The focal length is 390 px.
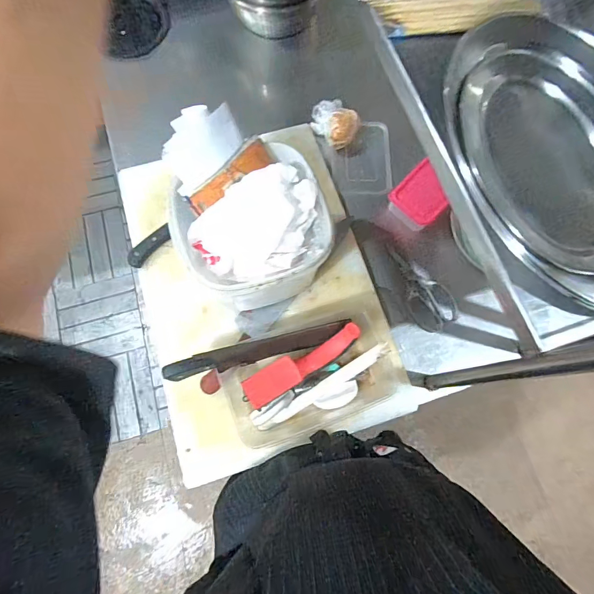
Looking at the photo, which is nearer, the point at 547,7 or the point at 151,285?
the point at 547,7

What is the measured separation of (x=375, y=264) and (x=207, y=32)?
0.735m

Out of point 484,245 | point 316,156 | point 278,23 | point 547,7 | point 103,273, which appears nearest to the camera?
point 484,245

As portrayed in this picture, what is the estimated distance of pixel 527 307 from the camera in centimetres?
41.6

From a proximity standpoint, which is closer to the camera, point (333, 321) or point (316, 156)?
point (333, 321)

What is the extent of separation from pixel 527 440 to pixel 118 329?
61.23 inches

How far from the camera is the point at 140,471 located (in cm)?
137.8

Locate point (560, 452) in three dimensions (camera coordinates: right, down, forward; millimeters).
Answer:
(933, 551, 1421)

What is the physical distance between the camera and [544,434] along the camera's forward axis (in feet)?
4.723

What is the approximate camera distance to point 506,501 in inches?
54.52

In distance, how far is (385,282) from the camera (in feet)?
2.376

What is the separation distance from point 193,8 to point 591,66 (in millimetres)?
861

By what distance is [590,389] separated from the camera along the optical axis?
1.567 meters

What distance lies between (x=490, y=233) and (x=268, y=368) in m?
0.352

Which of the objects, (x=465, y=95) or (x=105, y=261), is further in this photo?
(x=105, y=261)

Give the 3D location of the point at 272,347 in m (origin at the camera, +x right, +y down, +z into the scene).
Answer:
(-0.039, 0.079, 0.618)

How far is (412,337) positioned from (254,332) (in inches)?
11.21

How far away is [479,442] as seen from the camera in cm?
145.2

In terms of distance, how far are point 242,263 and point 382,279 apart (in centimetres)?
28.7

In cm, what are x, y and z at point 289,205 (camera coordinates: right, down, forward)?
(-1.1, -13.0, 55.1)

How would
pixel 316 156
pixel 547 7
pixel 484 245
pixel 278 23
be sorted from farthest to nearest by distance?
1. pixel 278 23
2. pixel 316 156
3. pixel 547 7
4. pixel 484 245

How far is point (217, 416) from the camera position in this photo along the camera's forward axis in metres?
0.657

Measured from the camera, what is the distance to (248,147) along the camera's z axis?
1.849ft
